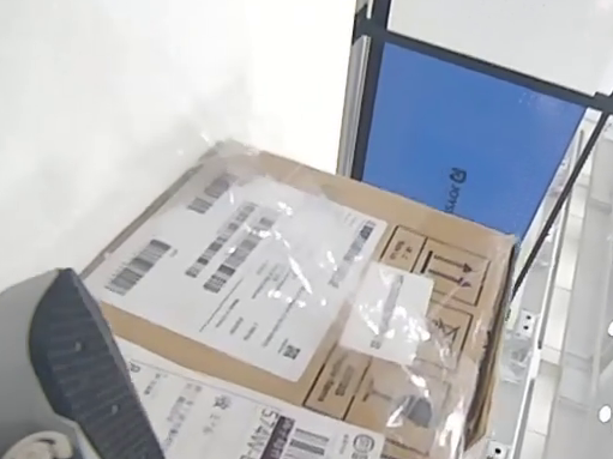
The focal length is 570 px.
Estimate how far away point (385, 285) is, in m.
0.250
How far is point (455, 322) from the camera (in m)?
0.241
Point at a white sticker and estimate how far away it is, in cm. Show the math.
Position in the image: (251, 266)
Endpoints: (148, 220), (345, 304)
Span in the image = sqrt((345 - 148)^2 + (304 - 220)^2) = 214 px
Real span ≈ 9.7 cm
Depth = focal length * real span / span in the image = 570 * 9.7 / 214 = 25.8 cm
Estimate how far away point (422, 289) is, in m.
0.251
